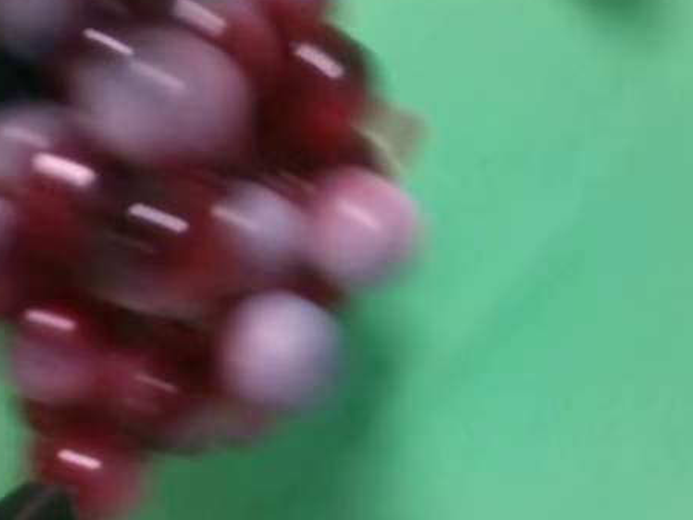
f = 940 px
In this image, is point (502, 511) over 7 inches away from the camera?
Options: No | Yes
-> Yes
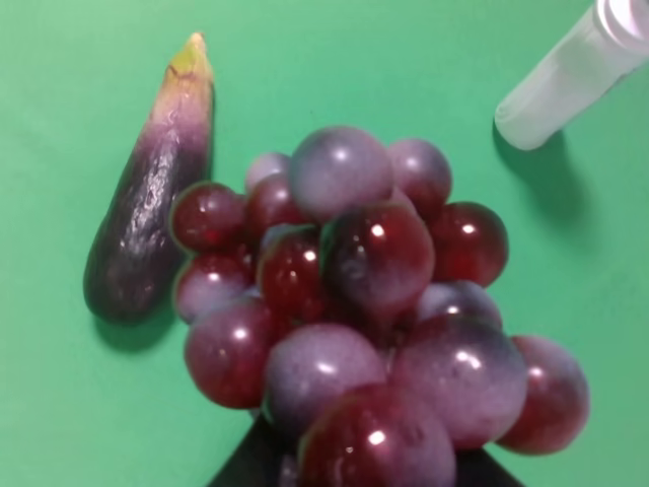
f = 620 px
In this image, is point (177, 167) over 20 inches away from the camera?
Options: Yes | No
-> No
